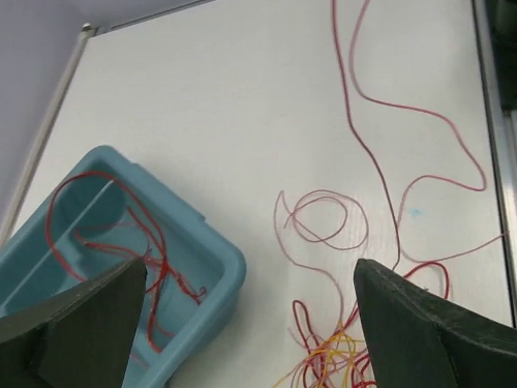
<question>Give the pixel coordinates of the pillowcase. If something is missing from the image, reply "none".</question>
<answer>none</answer>
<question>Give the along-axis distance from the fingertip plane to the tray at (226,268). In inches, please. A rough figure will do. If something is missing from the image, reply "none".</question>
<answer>5 in</answer>
